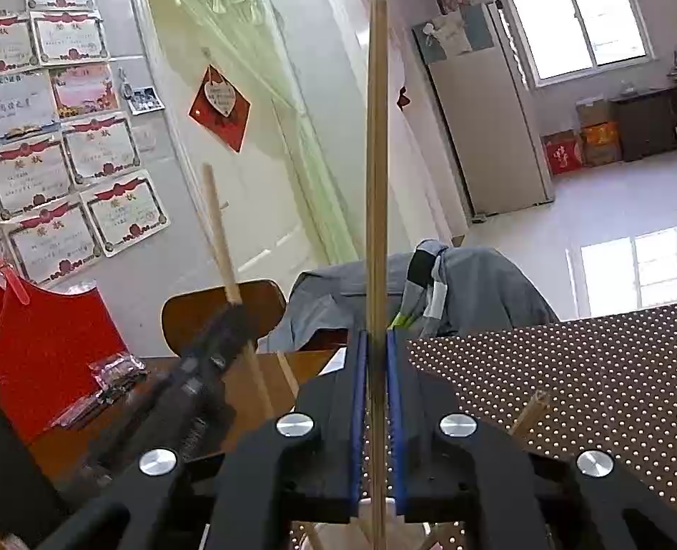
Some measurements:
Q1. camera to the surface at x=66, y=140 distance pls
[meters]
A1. about 1.003m

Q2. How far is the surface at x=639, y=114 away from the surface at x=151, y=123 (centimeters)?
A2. about 346.7cm

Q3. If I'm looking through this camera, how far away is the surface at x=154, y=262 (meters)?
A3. about 1.295m

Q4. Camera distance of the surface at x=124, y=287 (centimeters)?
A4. about 118.4cm

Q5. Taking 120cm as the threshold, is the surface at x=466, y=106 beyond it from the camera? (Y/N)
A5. Y

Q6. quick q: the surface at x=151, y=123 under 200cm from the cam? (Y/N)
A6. Y

